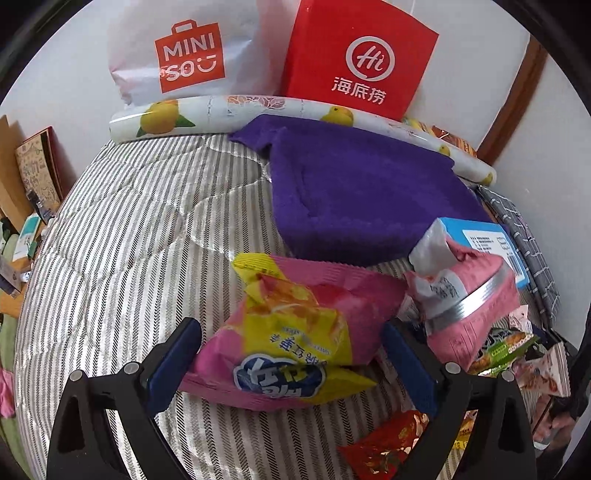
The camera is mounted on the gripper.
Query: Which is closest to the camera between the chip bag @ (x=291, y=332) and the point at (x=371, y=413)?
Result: The chip bag @ (x=291, y=332) sits closer.
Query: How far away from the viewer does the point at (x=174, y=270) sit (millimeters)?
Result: Close to 149 millimetres.
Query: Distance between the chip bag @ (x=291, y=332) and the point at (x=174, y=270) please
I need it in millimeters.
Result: I'd say 109 millimetres.
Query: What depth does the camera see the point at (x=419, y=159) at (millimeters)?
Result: 329 millimetres or so.
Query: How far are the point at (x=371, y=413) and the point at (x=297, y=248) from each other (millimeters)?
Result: I'd say 121 millimetres.
